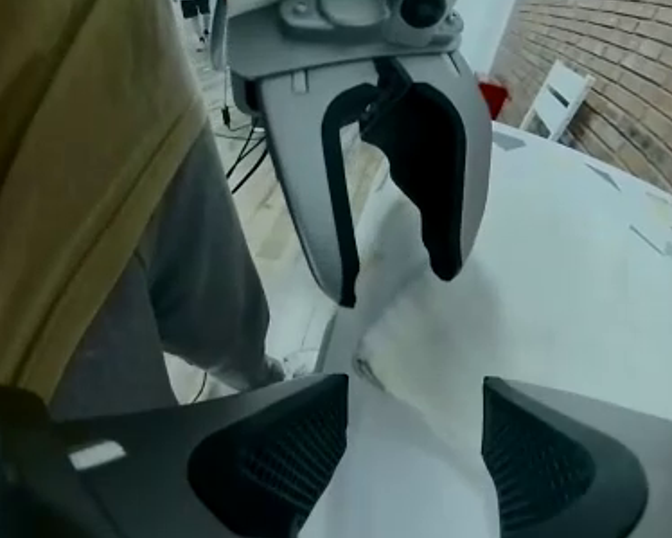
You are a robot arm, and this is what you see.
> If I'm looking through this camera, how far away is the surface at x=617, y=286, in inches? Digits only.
5.8
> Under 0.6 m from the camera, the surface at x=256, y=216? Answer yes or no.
no
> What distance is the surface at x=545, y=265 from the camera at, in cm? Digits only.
16.2
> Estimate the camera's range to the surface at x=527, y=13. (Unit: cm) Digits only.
102.4
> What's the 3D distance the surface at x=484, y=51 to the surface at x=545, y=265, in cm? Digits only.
259.2
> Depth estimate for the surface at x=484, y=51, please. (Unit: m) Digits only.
1.645
